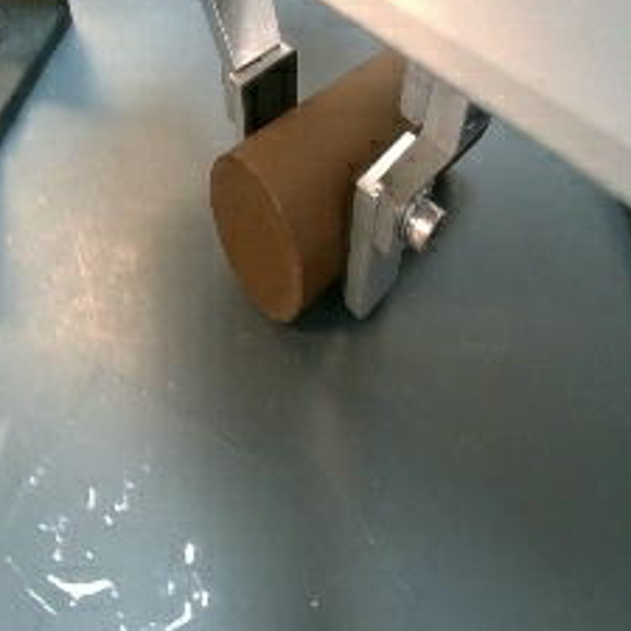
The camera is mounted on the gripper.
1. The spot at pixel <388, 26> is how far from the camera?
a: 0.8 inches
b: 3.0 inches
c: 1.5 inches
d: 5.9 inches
b
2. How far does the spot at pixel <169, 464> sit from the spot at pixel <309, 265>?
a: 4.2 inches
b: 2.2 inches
b
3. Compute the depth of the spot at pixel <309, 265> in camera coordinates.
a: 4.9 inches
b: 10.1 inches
a
